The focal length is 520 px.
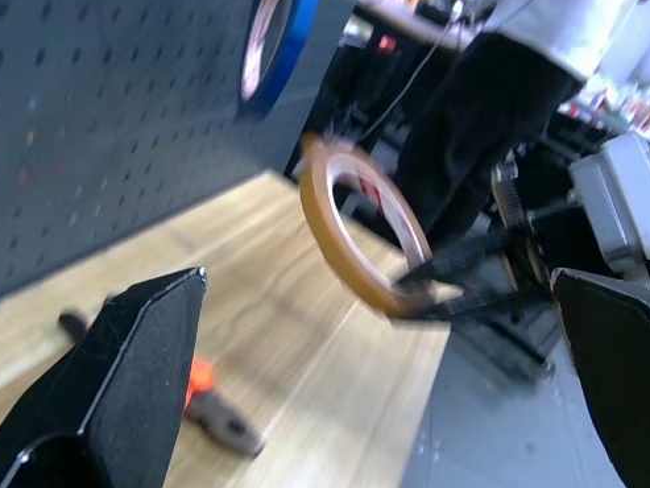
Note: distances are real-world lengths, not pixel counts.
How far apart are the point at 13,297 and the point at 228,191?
0.268 m

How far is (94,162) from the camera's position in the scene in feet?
1.230

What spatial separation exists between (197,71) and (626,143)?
32.3 cm

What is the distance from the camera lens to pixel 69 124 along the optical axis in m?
0.329

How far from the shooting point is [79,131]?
34.1cm

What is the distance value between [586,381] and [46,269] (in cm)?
38.9

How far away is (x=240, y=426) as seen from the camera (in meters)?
0.327

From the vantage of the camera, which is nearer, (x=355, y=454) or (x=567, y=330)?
(x=567, y=330)

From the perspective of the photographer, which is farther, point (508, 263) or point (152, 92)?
point (152, 92)

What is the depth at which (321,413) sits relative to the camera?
37.3 centimetres

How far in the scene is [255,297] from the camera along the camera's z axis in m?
0.447

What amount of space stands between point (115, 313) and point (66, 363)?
0.011 m

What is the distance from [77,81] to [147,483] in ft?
0.976

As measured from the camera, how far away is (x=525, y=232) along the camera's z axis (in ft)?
0.887

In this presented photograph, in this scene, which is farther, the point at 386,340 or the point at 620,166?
the point at 386,340

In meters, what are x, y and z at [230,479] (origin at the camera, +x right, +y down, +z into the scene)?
(-0.056, 0.138, 0.300)

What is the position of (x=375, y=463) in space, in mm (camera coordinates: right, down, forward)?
(35, 154, 357)

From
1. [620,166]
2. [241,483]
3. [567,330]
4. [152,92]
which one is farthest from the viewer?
[152,92]

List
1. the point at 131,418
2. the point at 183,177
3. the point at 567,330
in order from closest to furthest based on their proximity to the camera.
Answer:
the point at 131,418 < the point at 567,330 < the point at 183,177

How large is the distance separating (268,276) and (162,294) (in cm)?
39.7

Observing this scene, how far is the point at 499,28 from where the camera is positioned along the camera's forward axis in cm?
127.9

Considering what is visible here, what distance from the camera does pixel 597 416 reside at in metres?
0.090

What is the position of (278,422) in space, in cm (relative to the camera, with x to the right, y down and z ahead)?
(-3.2, 12.2, 35.0)
